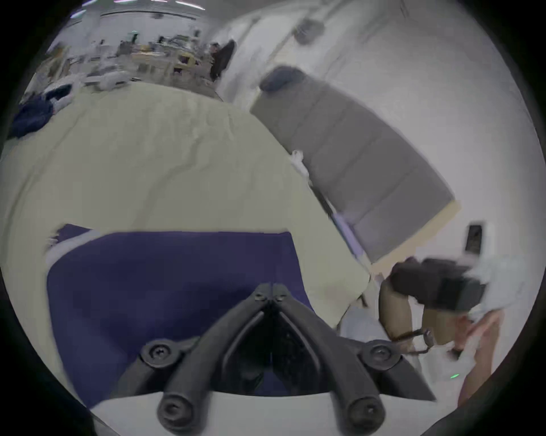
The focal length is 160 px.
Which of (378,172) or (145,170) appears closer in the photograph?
(145,170)

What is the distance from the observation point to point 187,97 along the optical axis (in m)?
0.535

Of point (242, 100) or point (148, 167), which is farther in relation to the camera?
point (242, 100)

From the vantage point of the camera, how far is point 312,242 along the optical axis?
356mm

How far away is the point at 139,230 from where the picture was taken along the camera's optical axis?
0.154 meters

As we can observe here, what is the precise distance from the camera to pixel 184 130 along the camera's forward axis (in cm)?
34.1

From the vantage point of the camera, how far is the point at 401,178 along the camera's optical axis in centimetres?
39.8

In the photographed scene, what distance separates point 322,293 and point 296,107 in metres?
0.775

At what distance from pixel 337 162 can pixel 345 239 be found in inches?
11.31

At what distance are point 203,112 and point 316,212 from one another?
0.552 m

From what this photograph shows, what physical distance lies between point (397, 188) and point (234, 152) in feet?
1.675

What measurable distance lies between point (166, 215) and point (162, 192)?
0.149ft

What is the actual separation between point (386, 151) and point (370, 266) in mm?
392

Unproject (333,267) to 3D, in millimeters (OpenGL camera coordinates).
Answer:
(138, -112, -343)

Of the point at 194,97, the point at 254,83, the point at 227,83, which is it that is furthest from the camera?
the point at 227,83

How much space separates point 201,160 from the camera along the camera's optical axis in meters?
0.308

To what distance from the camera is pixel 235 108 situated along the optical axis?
797 millimetres

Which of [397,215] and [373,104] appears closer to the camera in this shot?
[397,215]

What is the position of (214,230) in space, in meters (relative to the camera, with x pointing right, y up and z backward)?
(-0.084, -0.017, -0.223)

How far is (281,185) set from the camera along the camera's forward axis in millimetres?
445

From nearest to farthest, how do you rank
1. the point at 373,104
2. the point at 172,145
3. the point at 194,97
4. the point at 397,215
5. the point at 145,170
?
the point at 145,170
the point at 172,145
the point at 397,215
the point at 194,97
the point at 373,104

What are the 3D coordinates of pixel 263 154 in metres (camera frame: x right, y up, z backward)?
(-0.033, 0.216, -0.517)

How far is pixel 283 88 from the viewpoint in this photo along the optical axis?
69.4 cm
